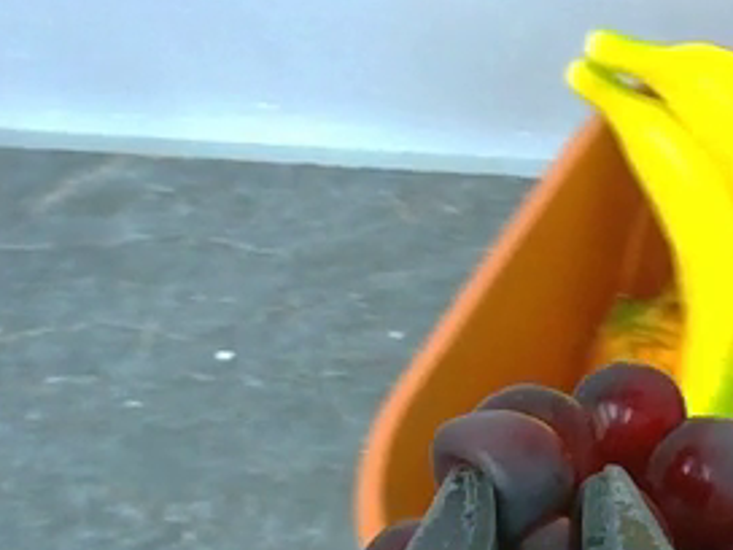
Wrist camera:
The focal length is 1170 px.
[request] Report the depth value at the spot at [281, 319]. (Unit: centimetres) Format: JSON
[reply] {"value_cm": 67.3}
[request] For this image, is the camera closer to the spot at [109, 254] or not, when compared with the spot at [653, 141]? Format: JSON
[reply] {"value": false}
[request] Can you tell how far the spot at [230, 270] is from the camera in centimetres? Format: JSON
[reply] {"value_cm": 71.0}
[request] Guess how far the spot at [588, 190] is from the lens. (Unit: centimetres) Format: JSON
[reply] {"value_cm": 45.1}
[request] how about the spot at [470, 467], is it farther than 8 centimeters from the camera
Format: JSON
[reply] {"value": true}
[request] Report the depth value at the spot at [599, 184]. (Unit: centimetres) Format: JSON
[reply] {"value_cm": 45.7}
[request] Judging from the image, how far is the spot at [653, 141] from the spot at [281, 319] in centimetres? Format: JSON
[reply] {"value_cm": 29.5}
[request] Tell me the distance between the spot at [230, 270] and the spot at [109, 254]. (Unit: centimetres) Format: JSON
[reply] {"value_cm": 8.7}
